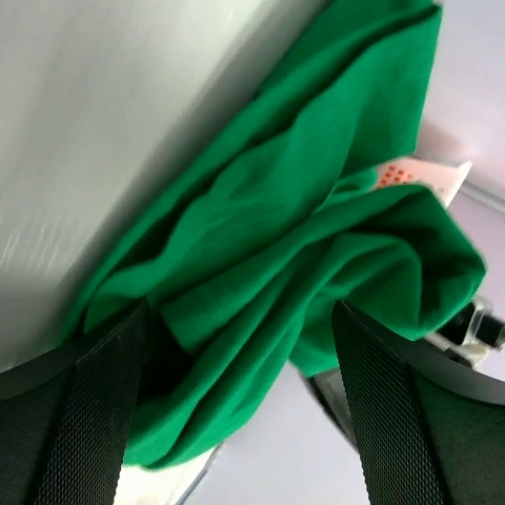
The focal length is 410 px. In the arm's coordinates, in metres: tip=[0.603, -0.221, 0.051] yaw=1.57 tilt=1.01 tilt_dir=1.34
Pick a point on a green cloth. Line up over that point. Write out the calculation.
Green cloth: pixel (271, 230)
Where the gripper would land: (230, 300)
Gap right in the picture ≈ 0.029 m
Gap up in the picture ≈ 0.007 m
Picture right, in the arm's axes = (cos(yaw), sin(yaw)) = (cos(1.57), sin(1.57)) = (0.001, 1.000)
Picture up, in the arm's axes = (-sin(yaw), cos(yaw)) = (-1.000, 0.001)
Move = gap right × picture right + gap up × picture up = 0.029 × (0.001, 1.000) + 0.007 × (-1.000, 0.001) = (-0.007, 0.029) m
New position = tip + move = (0.603, -0.221) + (-0.007, 0.029) = (0.596, -0.192) m
Distance to move = √((-0.007)² + 0.029²) = 0.030 m
Lined up already (within 0.02 m)? 0.030 ≥ 0.02, so no
